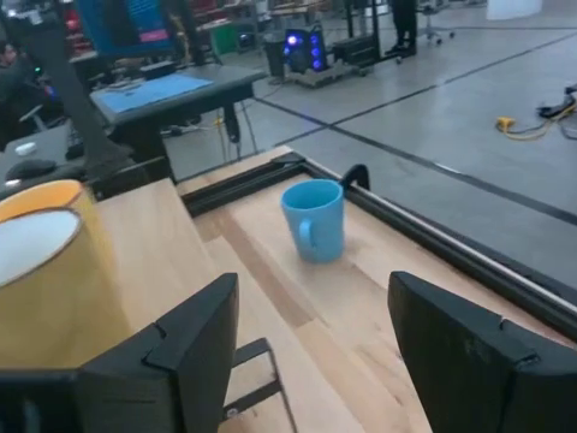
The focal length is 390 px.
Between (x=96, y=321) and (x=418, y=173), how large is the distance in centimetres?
249.8

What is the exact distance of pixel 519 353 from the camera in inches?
2.45

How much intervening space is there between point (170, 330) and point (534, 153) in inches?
113.93

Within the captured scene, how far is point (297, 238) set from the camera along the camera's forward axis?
56.2 centimetres

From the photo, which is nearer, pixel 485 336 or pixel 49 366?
pixel 485 336

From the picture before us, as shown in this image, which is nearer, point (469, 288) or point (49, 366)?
point (49, 366)

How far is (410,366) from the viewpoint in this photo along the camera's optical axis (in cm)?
9.3

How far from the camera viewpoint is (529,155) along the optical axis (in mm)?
2458

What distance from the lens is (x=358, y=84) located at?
4411 millimetres

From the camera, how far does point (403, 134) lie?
3.07m

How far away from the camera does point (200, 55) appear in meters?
1.47

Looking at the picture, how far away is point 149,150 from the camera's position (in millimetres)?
1050

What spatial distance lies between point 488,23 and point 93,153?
6.32 m

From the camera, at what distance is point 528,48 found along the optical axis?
14.129ft

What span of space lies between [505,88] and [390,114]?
3.414ft

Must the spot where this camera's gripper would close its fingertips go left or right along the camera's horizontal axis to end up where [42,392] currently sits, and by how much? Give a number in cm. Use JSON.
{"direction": "left", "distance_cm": 3.0}

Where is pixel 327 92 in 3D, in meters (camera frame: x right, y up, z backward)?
(0.439, 1.407, -4.430)

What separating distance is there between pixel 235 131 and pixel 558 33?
15.759ft

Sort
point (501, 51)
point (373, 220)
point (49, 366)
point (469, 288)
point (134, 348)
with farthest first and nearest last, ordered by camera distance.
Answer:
point (501, 51) → point (373, 220) → point (469, 288) → point (49, 366) → point (134, 348)

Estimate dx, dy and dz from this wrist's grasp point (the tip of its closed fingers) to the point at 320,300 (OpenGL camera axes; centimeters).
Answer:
(3.4, -9.0, -40.4)

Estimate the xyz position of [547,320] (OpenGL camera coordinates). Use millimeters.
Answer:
(277, -111, -421)

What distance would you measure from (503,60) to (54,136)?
439.4cm

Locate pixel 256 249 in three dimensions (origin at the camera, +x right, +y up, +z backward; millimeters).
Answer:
(-52, -54, -636)

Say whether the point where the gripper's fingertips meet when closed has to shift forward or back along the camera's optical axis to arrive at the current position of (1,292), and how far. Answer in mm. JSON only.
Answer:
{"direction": "forward", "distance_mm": 77}

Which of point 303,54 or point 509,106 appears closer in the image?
point 509,106

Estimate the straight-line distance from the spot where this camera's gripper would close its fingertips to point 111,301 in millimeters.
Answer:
196

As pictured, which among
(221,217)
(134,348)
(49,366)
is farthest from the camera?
(221,217)
